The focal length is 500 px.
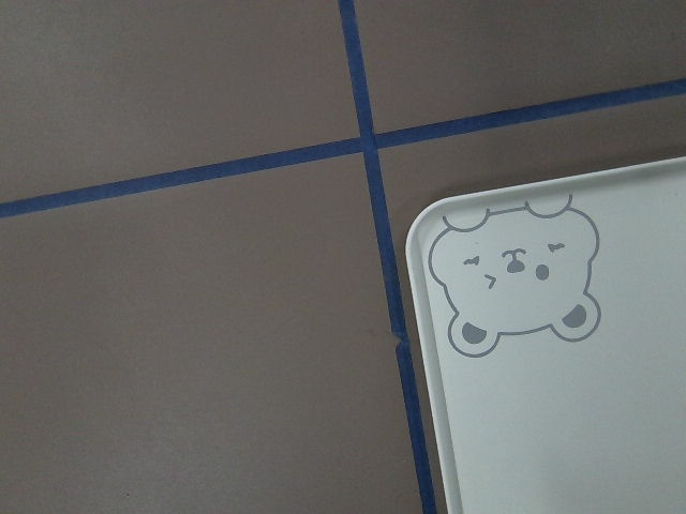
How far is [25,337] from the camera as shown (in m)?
0.36

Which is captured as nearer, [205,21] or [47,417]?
[205,21]

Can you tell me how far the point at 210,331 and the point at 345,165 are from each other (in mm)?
149

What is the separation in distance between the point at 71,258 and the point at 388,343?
231 millimetres

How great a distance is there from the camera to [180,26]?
33.5cm

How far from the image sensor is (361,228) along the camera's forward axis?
0.34m

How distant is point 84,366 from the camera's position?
1.175 ft

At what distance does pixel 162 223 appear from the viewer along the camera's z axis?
347 mm

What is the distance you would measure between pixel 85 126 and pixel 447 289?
273 mm

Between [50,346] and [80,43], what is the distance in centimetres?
21.4

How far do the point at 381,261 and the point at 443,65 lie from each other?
0.446 feet

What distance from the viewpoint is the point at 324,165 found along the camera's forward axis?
13.31 inches

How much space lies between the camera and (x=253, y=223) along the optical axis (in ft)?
1.13

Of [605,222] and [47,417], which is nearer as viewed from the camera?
[605,222]

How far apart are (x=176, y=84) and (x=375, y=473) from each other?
304 mm

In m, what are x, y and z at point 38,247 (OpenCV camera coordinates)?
(-0.217, -0.009, 0.353)

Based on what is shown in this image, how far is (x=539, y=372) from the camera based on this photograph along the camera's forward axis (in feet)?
1.11

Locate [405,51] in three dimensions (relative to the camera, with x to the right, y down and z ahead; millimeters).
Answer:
(41, -138, 329)

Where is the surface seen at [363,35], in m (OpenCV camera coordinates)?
(0.013, -0.148, 0.330)

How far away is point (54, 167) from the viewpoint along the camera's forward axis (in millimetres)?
348
